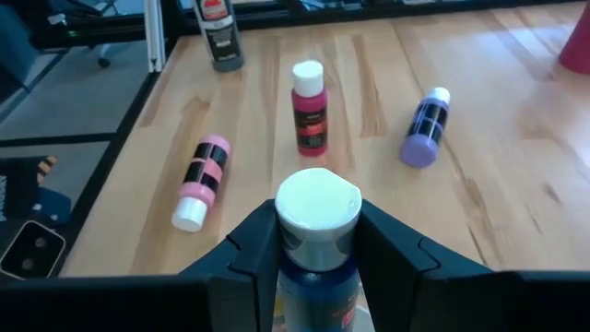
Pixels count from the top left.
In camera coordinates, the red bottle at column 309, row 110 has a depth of 27.9 centimeters.
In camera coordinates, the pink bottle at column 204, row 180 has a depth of 28.1 centimeters.
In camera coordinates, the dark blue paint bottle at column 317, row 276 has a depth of 9.6 centimeters.
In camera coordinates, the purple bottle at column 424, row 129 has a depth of 29.3 centimeters.
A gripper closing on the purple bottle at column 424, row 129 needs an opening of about 3.2 centimeters.
